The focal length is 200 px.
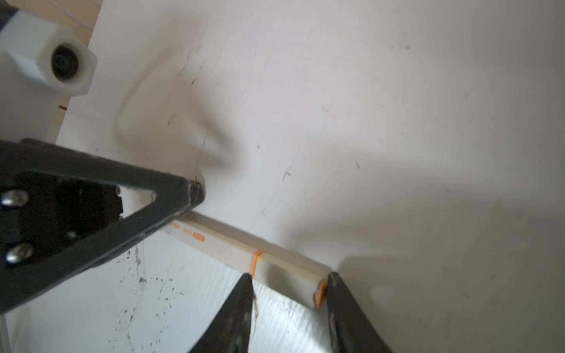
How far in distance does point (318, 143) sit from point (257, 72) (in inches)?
2.72

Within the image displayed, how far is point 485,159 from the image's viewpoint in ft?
0.258

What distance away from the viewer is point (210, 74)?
0.164 metres

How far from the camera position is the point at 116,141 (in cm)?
22.9

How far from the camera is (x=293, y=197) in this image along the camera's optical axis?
0.370ft

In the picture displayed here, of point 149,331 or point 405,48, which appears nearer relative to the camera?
point 405,48

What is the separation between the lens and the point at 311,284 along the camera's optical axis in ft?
0.314

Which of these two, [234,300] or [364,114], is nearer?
[234,300]

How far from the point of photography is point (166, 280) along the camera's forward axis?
0.155m

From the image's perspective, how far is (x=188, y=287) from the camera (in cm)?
14.3

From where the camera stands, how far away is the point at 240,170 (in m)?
0.132

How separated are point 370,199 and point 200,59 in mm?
175

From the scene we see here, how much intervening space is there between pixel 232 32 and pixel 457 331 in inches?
8.40

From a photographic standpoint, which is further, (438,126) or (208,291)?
(208,291)

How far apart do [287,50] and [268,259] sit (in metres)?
0.121

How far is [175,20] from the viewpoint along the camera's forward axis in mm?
207

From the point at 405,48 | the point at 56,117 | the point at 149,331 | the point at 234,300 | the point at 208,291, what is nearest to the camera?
the point at 234,300

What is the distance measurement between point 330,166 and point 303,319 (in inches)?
3.00

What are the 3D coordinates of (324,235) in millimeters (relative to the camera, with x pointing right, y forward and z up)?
(18, 103, -31)

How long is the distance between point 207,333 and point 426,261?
0.086 m

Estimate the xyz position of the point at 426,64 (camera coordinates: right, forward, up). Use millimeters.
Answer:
(64, 93, 47)

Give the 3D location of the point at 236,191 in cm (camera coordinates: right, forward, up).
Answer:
(-3.5, 13.2, -1.3)

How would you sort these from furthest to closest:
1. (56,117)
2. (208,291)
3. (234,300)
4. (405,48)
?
(56,117)
(208,291)
(405,48)
(234,300)
